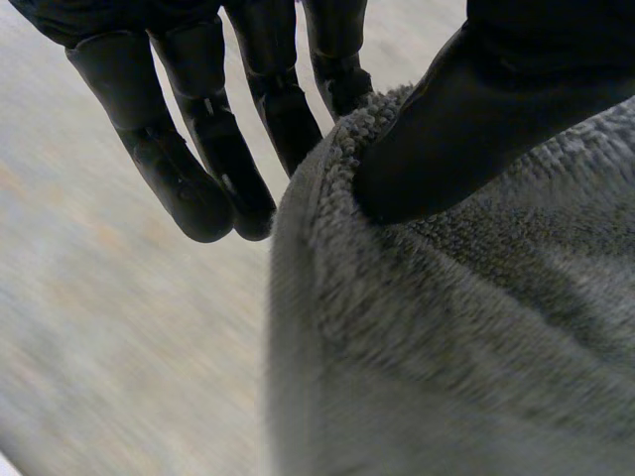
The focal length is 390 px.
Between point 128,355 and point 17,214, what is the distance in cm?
24.0

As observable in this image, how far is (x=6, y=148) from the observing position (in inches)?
20.53

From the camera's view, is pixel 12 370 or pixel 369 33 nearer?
pixel 12 370

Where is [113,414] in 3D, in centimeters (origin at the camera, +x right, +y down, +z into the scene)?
(-27.4, 23.2, 51.7)

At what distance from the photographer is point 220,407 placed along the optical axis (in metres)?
0.536

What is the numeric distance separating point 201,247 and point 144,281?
90 millimetres

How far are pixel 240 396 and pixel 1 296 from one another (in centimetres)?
34.2

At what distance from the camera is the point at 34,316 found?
1.680ft

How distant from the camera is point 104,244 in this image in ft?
1.746

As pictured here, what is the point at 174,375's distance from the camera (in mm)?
532

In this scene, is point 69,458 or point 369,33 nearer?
point 69,458

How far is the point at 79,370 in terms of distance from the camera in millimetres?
516

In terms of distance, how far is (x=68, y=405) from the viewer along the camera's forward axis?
510 millimetres

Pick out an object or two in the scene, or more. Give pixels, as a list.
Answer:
- towel [446, 347]

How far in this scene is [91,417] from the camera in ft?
1.684

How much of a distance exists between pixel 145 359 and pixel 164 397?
5.7cm

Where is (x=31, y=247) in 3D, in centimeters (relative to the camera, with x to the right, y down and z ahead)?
(-38.5, 0.8, 51.7)
